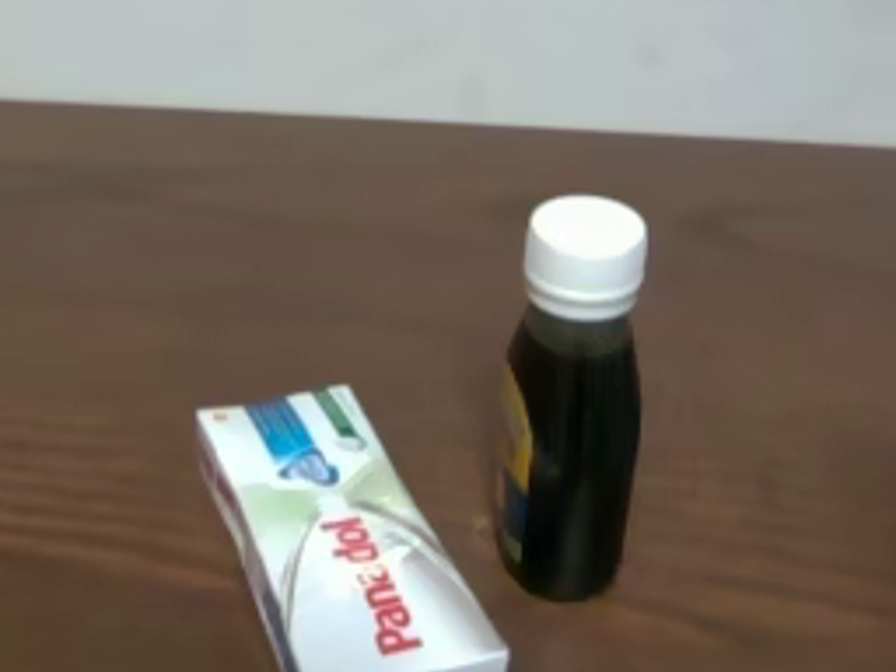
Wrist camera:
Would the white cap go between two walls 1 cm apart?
no
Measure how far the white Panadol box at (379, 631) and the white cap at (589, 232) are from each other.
approx. 11 cm
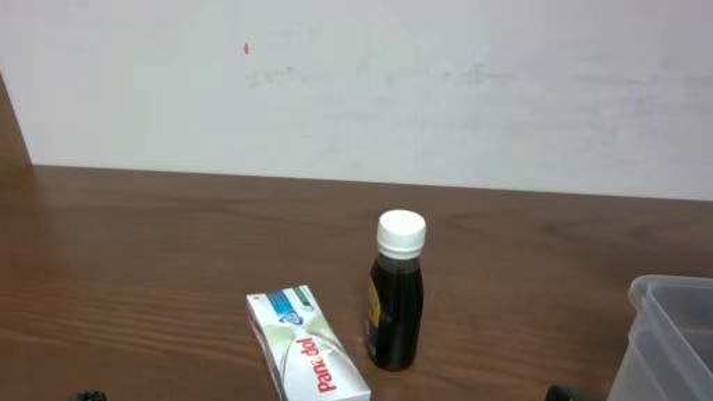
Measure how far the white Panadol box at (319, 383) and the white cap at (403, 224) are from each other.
approx. 11 cm
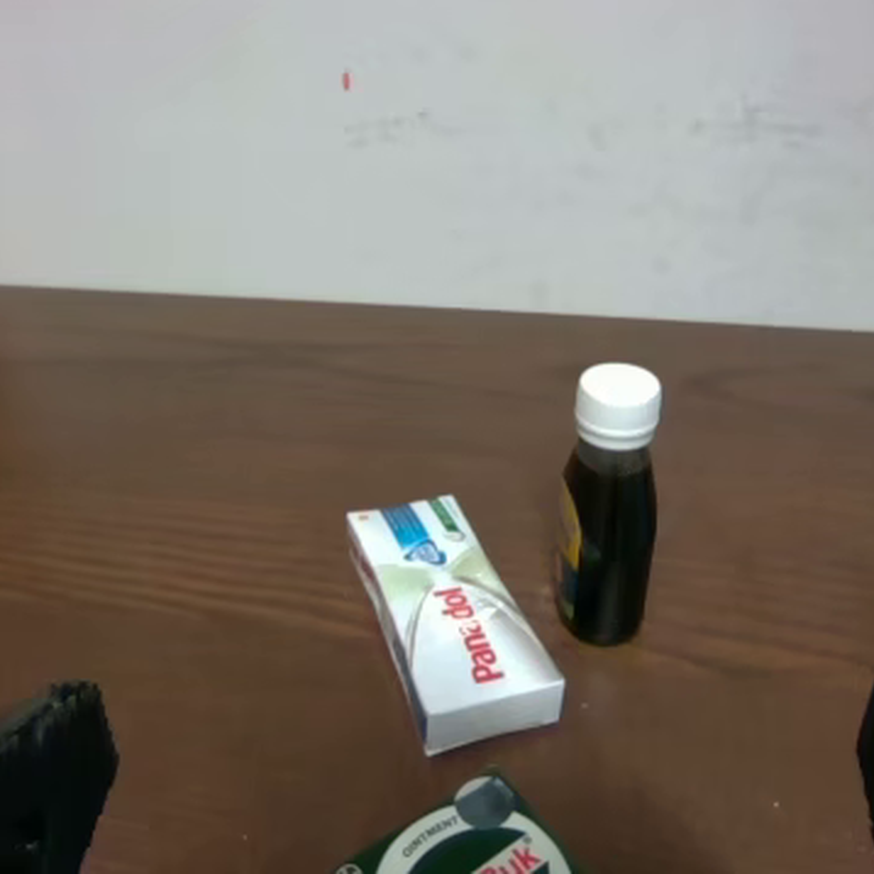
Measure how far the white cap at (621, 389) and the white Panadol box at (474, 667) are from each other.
approx. 11 cm
